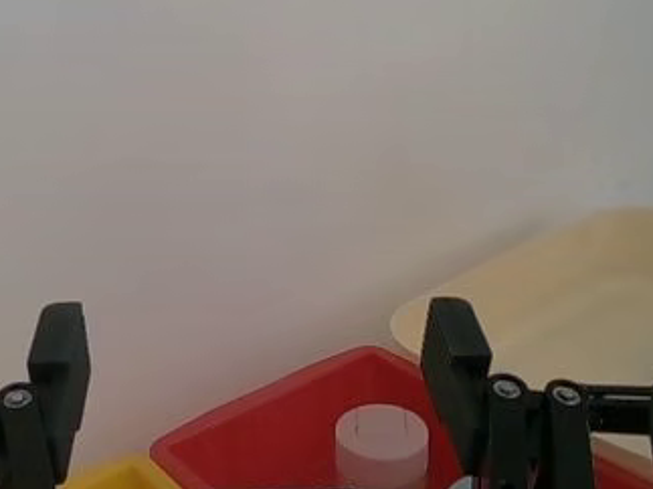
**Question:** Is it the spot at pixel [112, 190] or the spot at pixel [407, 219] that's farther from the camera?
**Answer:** the spot at pixel [407, 219]

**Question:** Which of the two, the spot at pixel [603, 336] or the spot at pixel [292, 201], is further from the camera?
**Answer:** the spot at pixel [603, 336]

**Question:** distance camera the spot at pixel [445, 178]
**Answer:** 68cm

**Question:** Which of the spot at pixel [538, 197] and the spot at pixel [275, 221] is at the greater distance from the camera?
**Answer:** the spot at pixel [538, 197]

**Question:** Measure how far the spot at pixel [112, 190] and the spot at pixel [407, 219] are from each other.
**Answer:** 27cm

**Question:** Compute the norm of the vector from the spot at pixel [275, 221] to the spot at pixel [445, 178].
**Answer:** 18cm

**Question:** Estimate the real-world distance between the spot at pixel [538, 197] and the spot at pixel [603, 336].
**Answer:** 16cm

